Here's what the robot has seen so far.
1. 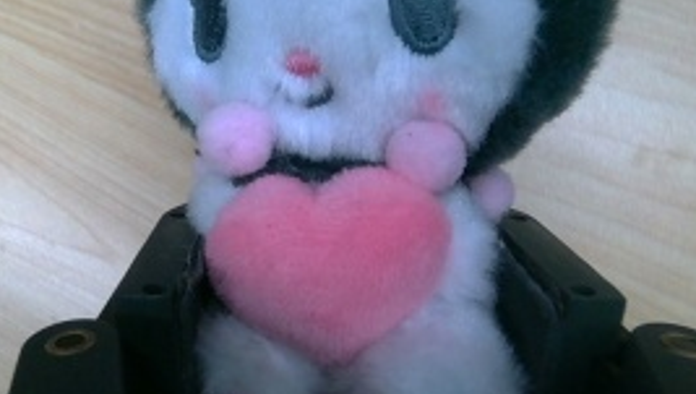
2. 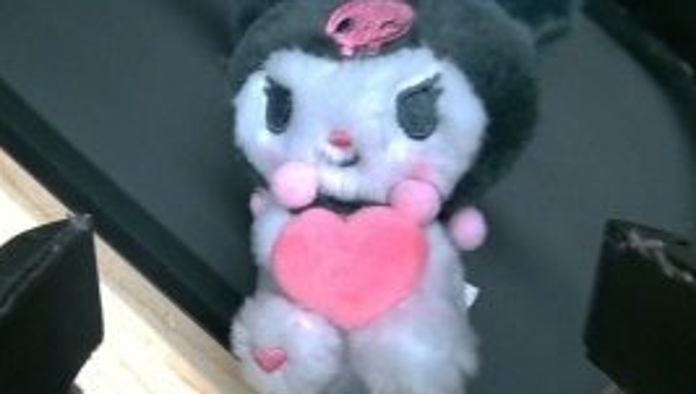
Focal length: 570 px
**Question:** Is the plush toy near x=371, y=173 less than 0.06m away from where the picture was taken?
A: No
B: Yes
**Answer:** A

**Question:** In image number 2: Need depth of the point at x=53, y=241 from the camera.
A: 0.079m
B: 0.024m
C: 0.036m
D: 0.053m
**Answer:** A

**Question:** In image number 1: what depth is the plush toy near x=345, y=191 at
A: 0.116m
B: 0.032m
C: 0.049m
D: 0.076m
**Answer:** D

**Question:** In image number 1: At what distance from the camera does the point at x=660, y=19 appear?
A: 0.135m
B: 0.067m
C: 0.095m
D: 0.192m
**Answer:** D

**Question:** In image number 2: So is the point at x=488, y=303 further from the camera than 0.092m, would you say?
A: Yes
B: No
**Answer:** A

